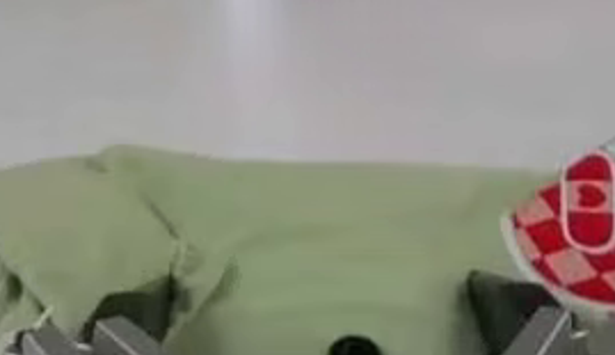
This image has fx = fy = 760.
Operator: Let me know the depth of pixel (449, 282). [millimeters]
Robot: 242 millimetres
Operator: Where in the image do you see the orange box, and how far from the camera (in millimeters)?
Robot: no orange box in this image
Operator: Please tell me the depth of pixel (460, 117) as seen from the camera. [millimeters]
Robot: 330 millimetres
